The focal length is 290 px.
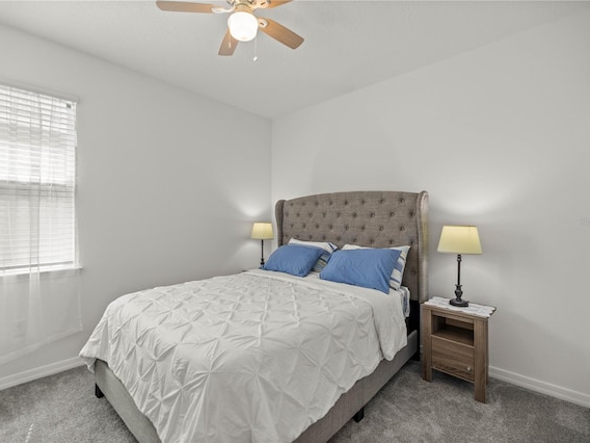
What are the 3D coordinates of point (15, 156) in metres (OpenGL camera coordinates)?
(-2.13, 0.49, -2.15)

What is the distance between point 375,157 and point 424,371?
2.04 meters

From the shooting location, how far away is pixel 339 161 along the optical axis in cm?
347

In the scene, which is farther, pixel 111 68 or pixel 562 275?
pixel 111 68

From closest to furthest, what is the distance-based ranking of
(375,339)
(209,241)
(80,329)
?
1. (375,339)
2. (80,329)
3. (209,241)

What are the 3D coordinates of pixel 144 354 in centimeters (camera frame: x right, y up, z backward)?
(-76, -67, -146)

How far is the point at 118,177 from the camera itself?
8.99 feet

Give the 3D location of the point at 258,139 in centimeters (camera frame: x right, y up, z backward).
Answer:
(-52, 114, -409)

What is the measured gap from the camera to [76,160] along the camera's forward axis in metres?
2.47

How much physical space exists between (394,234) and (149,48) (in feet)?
8.92

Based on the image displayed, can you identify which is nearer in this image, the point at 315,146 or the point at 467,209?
the point at 467,209

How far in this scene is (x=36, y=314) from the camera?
7.35ft

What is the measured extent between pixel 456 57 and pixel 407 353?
2586 millimetres

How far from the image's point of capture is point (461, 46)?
8.21 feet

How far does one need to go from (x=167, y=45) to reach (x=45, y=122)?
1173 mm

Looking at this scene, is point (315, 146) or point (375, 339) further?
point (315, 146)

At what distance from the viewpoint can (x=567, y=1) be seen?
6.63 ft

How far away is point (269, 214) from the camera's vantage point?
14.0ft

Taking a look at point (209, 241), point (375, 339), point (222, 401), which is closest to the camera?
point (222, 401)

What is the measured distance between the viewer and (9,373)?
2.16 m

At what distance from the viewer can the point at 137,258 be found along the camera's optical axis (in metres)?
2.88

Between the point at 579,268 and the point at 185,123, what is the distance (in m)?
3.71

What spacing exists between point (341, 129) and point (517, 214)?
1.92 m
